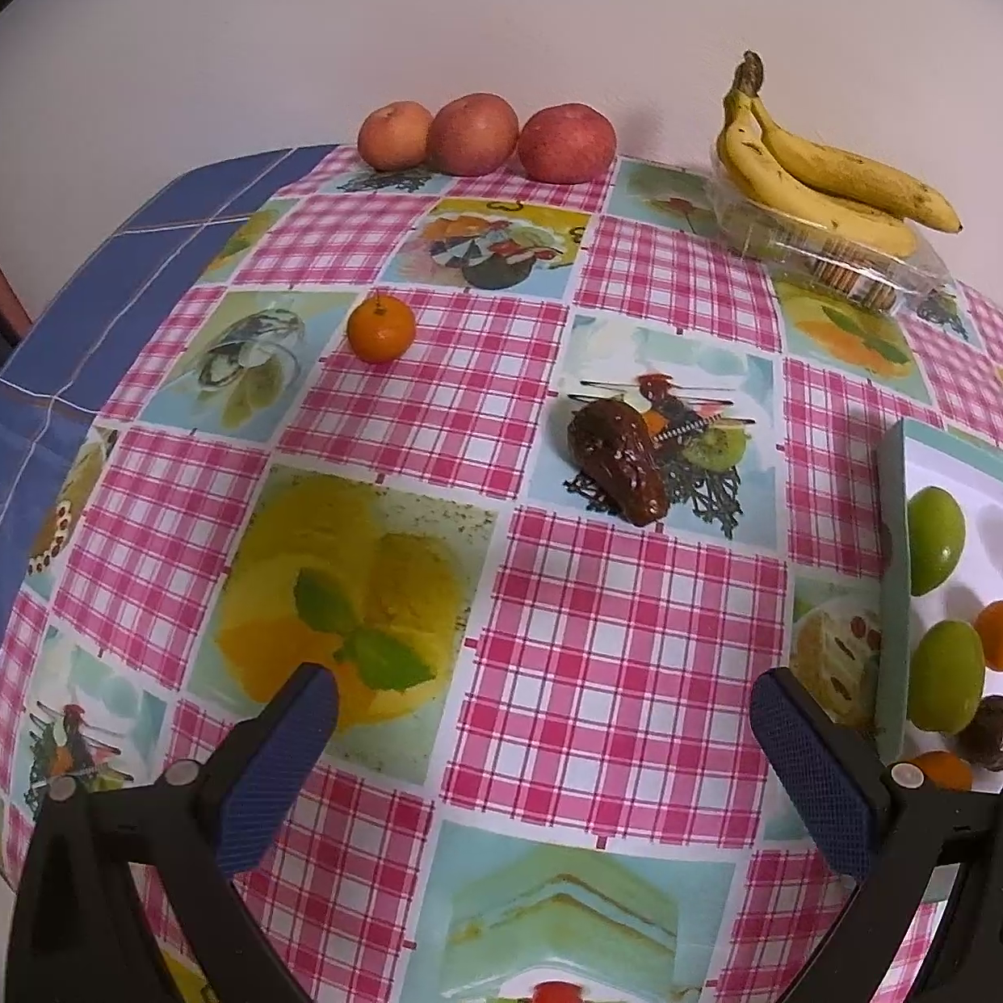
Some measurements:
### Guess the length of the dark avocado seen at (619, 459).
around 5.5 cm

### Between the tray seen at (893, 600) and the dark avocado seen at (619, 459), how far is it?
around 13.8 cm

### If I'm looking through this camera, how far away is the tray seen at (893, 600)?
around 17.6 cm

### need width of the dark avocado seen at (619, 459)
around 2.9 cm

